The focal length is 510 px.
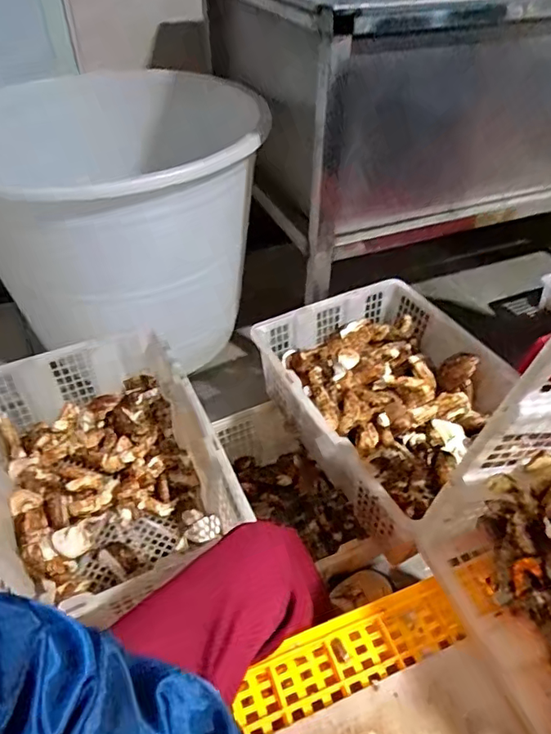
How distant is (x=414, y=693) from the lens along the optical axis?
1.787 feet

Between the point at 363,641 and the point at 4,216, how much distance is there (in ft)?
2.966

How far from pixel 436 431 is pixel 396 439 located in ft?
0.213

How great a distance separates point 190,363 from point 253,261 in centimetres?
46.3

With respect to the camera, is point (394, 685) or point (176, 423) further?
point (176, 423)

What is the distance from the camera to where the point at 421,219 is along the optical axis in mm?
1066

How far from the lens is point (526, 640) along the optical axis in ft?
1.867

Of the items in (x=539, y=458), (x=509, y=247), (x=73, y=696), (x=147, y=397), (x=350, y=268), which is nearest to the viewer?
(x=73, y=696)

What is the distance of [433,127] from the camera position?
0.950 m

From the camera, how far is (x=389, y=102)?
0.886 meters

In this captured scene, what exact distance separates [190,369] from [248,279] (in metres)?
0.432

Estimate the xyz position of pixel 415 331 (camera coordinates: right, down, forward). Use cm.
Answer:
(27.4, -7.0, 100.8)

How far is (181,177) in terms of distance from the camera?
0.852 metres

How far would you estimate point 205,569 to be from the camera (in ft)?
1.656

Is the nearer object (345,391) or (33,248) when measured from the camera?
(345,391)

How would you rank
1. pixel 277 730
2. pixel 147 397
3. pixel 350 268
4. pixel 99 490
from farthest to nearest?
pixel 350 268 > pixel 147 397 > pixel 99 490 > pixel 277 730

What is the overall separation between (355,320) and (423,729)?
2.231 feet

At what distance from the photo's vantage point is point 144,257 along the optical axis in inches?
40.84

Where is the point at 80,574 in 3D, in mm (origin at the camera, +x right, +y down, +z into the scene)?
(-292, 311, 772)

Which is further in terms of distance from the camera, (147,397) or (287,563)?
(147,397)

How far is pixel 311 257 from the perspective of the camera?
104.1 cm

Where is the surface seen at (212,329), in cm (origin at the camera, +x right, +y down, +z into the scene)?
(-15.7, -9.3, 128.8)

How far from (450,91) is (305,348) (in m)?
0.522
